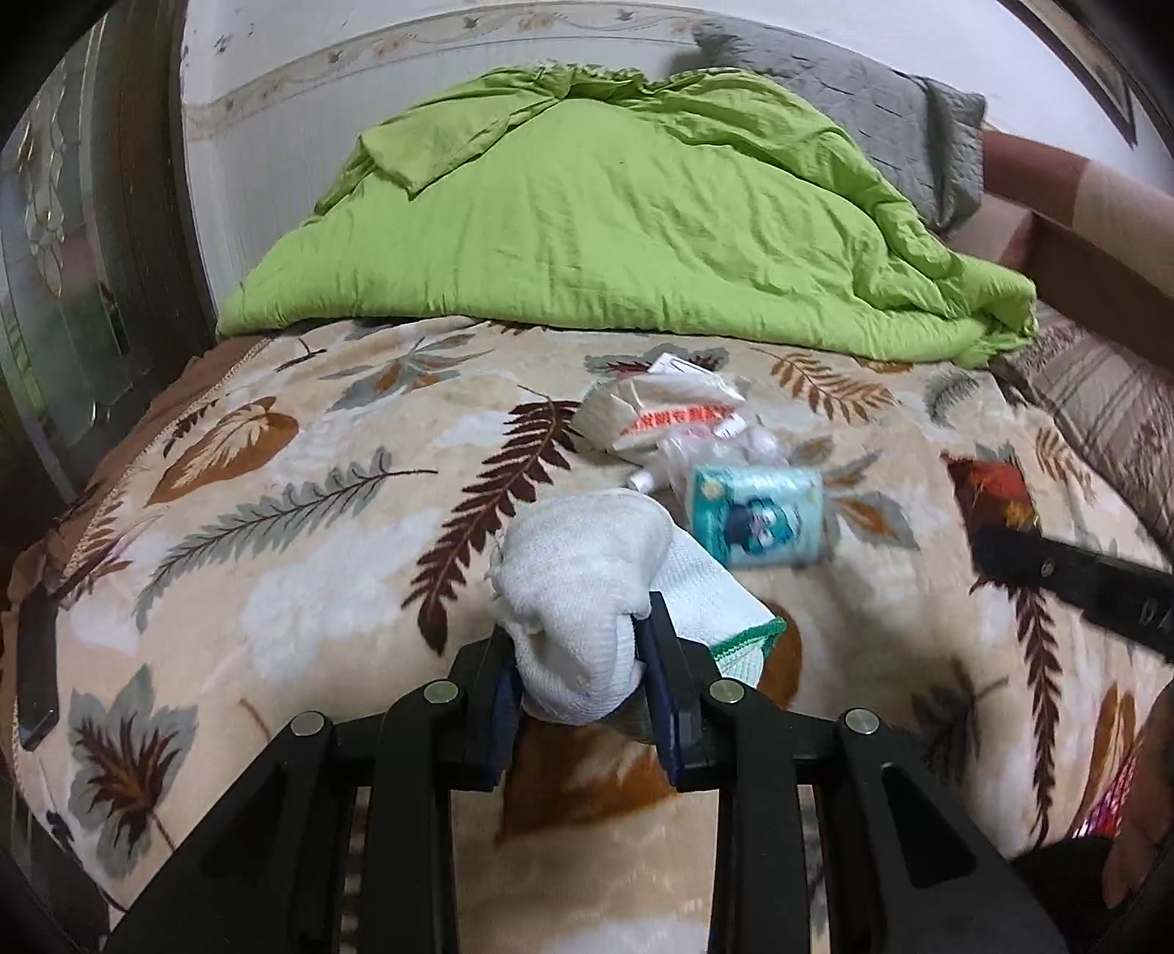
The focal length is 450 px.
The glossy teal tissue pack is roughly 5.6 centimeters across.
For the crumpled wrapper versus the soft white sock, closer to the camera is the soft white sock.
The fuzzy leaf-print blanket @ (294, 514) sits 25.7 centimeters from the camera.
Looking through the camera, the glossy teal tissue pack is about 22.6 centimeters away.
